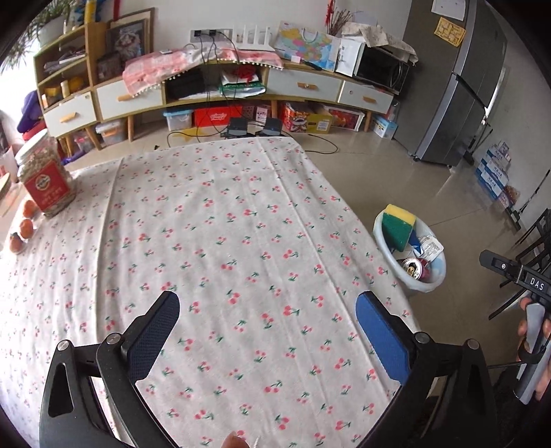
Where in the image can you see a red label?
(45,179)

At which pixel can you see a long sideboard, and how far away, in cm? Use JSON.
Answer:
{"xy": [303, 85], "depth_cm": 101.0}

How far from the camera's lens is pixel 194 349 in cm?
18.5

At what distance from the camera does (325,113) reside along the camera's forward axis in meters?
1.220

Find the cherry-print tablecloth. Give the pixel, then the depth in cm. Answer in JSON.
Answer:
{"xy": [224, 223], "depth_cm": 28.9}

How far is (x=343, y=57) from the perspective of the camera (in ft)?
3.173

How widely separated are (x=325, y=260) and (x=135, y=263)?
252 mm

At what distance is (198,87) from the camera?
0.900 metres

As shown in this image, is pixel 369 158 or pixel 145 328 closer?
pixel 145 328

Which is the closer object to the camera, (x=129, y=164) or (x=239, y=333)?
(x=239, y=333)

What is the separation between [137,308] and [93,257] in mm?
108

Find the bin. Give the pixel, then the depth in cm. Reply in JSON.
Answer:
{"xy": [378, 230], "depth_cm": 33.5}

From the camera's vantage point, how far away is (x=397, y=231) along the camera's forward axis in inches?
13.17

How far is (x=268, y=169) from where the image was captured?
36.8cm

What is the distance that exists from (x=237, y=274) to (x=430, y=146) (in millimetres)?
1804

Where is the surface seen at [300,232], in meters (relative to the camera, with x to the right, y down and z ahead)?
(0.044, 0.000, 0.295)

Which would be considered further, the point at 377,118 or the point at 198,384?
the point at 377,118

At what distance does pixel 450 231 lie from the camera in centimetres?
90.9

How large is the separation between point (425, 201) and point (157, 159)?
135.0cm

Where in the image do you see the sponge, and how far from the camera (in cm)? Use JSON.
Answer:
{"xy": [399, 223], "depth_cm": 32.0}

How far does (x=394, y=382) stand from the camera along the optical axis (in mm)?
173

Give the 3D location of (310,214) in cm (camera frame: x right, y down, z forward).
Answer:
(6.3, -2.8, 32.0)
